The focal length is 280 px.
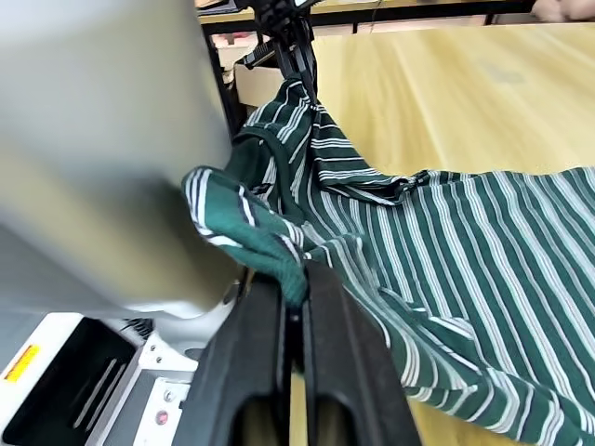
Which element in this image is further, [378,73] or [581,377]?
[378,73]

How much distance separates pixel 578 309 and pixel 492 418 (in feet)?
0.396

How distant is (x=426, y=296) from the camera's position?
0.245m

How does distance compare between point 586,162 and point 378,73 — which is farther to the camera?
point 378,73

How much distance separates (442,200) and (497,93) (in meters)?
0.324

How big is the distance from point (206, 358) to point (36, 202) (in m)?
0.076

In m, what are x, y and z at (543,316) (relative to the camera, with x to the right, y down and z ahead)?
(0.195, 0.061, 0.223)

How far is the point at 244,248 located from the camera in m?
0.074

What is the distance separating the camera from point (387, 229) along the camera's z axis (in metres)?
0.299

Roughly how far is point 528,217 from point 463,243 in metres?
0.077

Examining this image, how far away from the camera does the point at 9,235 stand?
91 millimetres

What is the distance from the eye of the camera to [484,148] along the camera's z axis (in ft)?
1.251

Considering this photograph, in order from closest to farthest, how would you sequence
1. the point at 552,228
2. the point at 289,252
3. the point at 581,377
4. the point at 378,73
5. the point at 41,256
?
the point at 289,252 < the point at 41,256 < the point at 581,377 < the point at 552,228 < the point at 378,73

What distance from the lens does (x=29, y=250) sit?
0.321 ft

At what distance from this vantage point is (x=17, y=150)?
80 millimetres

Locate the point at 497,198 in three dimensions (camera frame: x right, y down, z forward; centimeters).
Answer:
(21.7, -4.5, 30.7)

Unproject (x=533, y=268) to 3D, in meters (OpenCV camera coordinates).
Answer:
(0.209, 0.026, 0.251)

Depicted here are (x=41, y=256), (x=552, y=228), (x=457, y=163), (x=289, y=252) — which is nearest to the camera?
(x=289, y=252)

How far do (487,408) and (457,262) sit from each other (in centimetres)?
12.3

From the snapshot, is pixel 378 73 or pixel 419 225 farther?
pixel 378 73

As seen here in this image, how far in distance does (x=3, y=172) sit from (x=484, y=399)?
0.261 m

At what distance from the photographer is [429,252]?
10.80 inches

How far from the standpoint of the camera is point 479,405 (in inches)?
7.22
